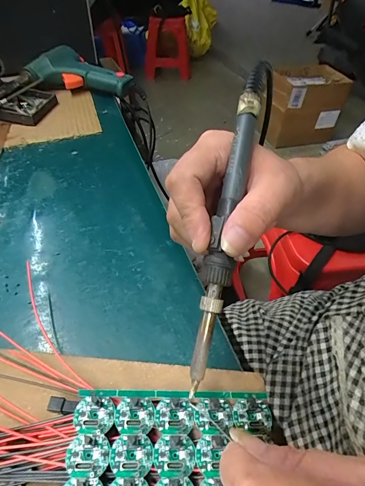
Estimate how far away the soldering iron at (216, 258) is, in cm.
18.5
